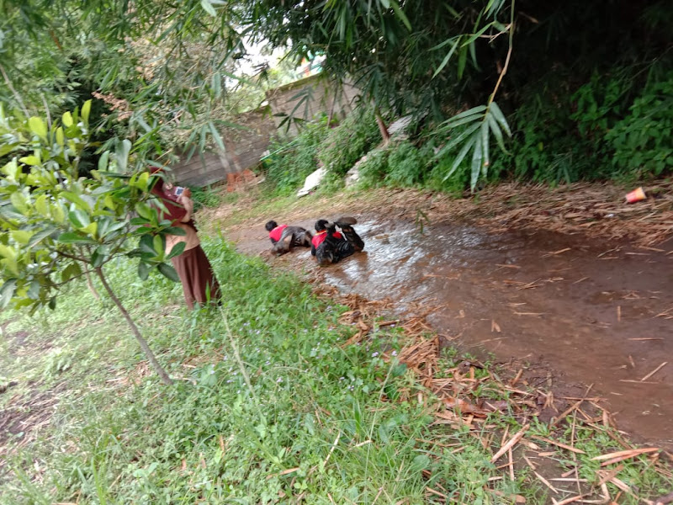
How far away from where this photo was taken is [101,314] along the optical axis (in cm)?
452

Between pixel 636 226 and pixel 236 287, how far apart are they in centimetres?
367

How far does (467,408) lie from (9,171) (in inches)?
100

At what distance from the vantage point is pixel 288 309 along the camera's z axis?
11.0ft

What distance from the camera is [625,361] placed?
83.6 inches

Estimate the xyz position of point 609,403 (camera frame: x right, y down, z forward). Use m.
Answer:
(1.31, 0.72, 1.91)

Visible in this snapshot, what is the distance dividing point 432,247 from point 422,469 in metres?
2.74

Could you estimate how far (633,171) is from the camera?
4.03 metres

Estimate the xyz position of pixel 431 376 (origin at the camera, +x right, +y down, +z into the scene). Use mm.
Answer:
(556, 723, 2330)

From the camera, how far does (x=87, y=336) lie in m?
3.99

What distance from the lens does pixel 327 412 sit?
2133mm

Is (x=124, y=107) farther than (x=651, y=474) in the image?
Yes

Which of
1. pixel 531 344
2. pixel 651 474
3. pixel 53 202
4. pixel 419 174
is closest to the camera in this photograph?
pixel 651 474

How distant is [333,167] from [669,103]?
18.9ft

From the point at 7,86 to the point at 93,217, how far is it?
8.01 ft

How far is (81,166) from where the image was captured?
7.25 metres

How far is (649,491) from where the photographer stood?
153 cm

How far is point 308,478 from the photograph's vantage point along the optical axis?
1828 millimetres

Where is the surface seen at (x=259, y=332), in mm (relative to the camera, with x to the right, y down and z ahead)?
(-585, 604, 3039)

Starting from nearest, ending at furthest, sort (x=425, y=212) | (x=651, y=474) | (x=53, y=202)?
1. (x=651, y=474)
2. (x=53, y=202)
3. (x=425, y=212)

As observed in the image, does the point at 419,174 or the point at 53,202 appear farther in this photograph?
the point at 419,174

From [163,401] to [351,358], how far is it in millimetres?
1248

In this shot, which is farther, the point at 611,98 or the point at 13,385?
the point at 611,98
